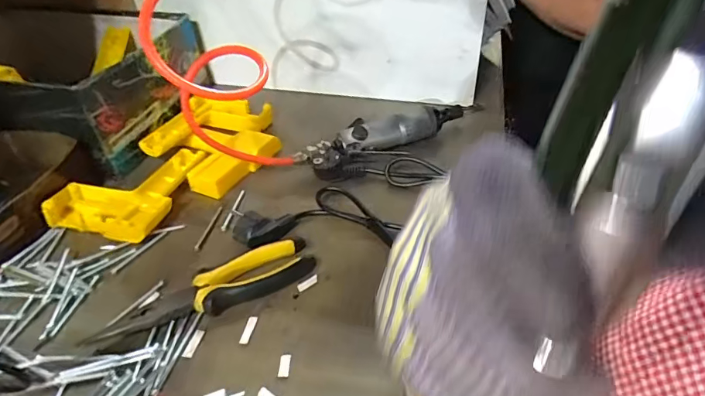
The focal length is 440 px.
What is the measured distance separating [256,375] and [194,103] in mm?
406

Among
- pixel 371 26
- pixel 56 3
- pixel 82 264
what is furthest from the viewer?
pixel 56 3

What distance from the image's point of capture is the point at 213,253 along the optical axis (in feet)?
1.47

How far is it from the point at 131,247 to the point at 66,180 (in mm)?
113

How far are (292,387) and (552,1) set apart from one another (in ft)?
2.80

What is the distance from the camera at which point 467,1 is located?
0.54 m

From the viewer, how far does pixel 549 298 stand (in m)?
0.10

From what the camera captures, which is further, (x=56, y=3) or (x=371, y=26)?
(x=56, y=3)

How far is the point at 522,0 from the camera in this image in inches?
33.63

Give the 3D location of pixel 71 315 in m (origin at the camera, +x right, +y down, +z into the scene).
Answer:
(-0.238, 0.100, 0.391)

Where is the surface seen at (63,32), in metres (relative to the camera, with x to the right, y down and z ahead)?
(-0.480, -0.277, 0.751)

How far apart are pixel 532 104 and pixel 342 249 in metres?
0.81

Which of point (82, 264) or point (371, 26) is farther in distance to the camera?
point (371, 26)

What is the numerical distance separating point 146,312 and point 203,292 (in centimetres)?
4.7

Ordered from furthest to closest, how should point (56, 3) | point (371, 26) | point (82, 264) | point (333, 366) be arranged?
1. point (56, 3)
2. point (371, 26)
3. point (82, 264)
4. point (333, 366)

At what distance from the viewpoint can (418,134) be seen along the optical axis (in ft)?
1.85

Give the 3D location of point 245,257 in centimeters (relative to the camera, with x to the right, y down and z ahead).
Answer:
(-9.7, 5.4, 41.2)

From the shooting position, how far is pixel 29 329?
38.4 cm

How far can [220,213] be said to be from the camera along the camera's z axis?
483 millimetres

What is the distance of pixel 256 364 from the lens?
0.35 meters

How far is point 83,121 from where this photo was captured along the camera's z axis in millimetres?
478

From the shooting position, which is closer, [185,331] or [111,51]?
[185,331]

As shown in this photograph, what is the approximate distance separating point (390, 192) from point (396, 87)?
0.653ft
